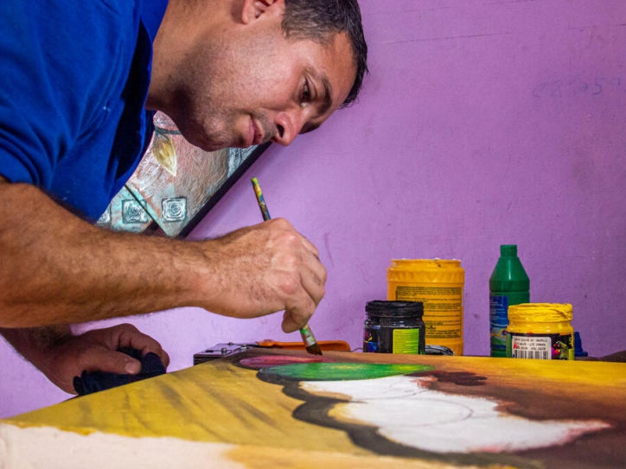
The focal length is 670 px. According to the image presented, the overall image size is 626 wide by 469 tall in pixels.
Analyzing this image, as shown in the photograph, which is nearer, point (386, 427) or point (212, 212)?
point (386, 427)

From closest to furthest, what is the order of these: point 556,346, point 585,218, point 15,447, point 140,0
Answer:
point 15,447 < point 140,0 < point 556,346 < point 585,218

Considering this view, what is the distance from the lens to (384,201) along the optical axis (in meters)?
1.81

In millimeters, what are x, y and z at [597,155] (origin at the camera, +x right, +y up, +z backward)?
(704, 195, -1678)

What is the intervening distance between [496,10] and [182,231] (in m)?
1.02

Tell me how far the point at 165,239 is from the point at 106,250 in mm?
95

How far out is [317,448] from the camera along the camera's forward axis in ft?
1.69

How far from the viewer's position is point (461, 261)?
1.75 metres

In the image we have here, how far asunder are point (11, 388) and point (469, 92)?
1637 mm

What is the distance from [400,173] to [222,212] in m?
0.51

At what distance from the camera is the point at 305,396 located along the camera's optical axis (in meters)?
0.72

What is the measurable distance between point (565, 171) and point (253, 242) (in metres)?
1.06

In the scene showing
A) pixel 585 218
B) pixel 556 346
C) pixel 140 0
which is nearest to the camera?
pixel 140 0

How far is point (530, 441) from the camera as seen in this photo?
0.56 meters

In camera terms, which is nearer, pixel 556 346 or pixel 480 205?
pixel 556 346

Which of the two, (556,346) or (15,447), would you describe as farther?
(556,346)

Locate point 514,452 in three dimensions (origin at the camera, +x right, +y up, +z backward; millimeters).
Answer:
(157, -170, -525)

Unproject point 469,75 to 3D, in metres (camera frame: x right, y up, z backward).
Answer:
(0.41, 0.42, -1.76)

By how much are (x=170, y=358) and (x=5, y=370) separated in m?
0.57

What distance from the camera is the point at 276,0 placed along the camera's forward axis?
117cm

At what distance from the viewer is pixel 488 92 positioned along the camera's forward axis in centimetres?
175

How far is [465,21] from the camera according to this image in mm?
1769

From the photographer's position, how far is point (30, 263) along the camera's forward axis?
0.70 metres
